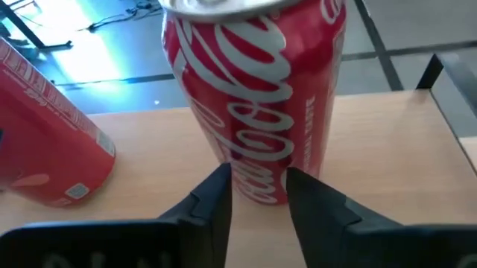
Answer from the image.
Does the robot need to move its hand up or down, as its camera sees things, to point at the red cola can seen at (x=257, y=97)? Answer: Up
